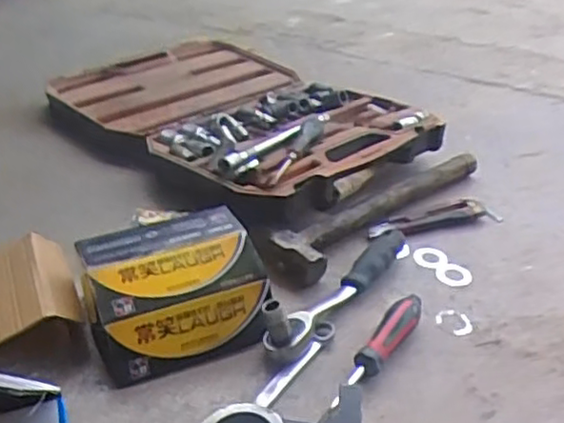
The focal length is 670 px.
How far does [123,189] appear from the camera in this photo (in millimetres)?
908

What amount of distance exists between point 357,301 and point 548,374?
0.205 metres

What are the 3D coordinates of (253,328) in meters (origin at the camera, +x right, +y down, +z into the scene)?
(-0.028, 0.117, 0.675)

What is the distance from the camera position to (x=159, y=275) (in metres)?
0.673

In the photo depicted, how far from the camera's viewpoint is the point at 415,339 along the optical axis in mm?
711

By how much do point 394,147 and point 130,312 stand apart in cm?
43.8

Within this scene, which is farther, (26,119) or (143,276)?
(26,119)

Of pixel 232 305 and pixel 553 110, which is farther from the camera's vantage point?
pixel 553 110

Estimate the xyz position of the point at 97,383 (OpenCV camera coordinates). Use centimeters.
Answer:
(-17.6, 16.4, 64.0)

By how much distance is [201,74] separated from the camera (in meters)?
1.183

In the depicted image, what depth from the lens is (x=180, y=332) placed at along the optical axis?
0.654 meters

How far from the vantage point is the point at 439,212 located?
889mm

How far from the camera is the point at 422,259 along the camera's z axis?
2.700ft

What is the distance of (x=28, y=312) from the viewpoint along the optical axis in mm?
646

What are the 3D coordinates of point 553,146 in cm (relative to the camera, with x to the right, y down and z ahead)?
(44.4, -10.6, 109.4)

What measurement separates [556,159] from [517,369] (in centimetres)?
48.7

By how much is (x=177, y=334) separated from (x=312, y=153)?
1.052 ft

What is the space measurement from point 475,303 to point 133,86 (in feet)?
2.172

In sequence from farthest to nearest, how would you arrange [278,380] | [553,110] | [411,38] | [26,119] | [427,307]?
[411,38], [553,110], [26,119], [427,307], [278,380]

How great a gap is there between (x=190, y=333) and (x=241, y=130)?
1.270 ft

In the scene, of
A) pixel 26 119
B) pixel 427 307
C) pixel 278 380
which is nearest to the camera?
pixel 278 380

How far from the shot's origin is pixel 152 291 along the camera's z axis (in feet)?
2.173

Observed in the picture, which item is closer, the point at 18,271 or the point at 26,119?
the point at 18,271
